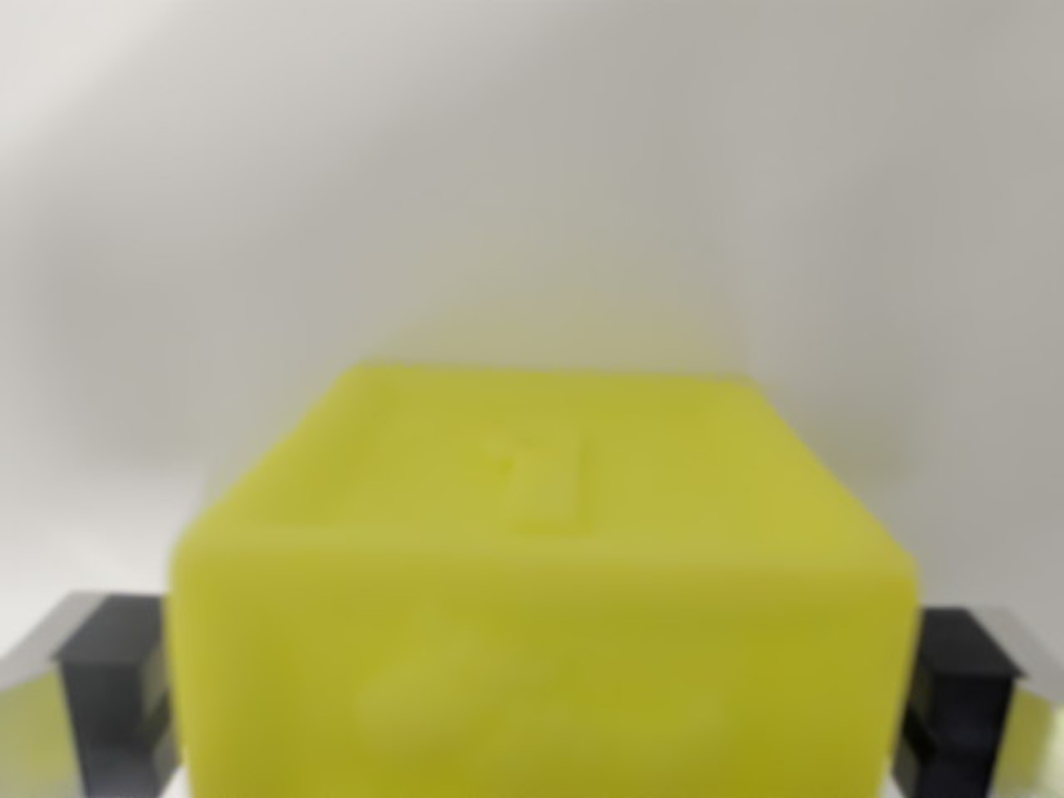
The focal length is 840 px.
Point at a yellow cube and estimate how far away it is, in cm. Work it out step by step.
Pixel: (492, 582)
Edge pixels: (173, 581), (915, 581)
Size in the image = 915 - 173 = 742 px
Actual size: about 5.4 cm
Depth = focal length * actual size / size in the image = 840 * 5.4 / 742 = 6.1 cm
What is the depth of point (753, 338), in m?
0.105
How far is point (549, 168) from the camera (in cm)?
9.9
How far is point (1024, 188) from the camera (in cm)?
9.9
